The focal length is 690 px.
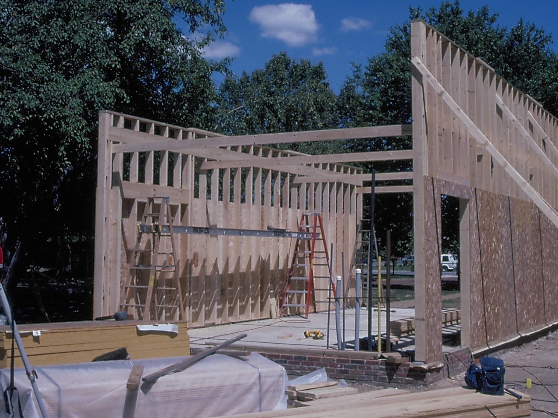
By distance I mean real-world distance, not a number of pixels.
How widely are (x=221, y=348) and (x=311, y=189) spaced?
868 centimetres

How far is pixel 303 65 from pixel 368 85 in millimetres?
16054

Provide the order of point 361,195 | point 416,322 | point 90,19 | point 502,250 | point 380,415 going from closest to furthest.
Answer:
point 380,415 < point 416,322 < point 502,250 < point 90,19 < point 361,195

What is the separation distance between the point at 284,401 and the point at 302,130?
24.1 m

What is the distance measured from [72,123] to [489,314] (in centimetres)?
797

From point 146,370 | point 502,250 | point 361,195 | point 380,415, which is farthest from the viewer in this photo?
point 361,195

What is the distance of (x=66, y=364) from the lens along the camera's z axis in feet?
21.4

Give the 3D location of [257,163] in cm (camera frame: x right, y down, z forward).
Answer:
(-38, -83, 1249)

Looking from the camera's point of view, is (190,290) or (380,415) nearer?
(380,415)

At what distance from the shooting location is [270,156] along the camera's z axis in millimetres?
15082

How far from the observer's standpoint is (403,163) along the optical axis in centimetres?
2457

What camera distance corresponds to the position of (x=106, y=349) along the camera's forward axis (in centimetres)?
776

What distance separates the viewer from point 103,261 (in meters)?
10.9

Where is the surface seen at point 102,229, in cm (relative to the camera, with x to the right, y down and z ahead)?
(-275, 32, 1085)

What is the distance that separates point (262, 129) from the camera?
91.2ft

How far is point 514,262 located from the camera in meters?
11.6

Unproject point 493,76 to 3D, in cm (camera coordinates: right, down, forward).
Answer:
(362, -225, 1140)

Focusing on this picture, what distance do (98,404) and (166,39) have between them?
11.1 meters

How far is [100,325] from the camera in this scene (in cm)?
788

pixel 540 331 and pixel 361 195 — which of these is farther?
pixel 361 195

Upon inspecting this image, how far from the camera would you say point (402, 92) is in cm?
2430

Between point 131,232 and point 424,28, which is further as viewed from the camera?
point 131,232

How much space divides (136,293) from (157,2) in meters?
7.36
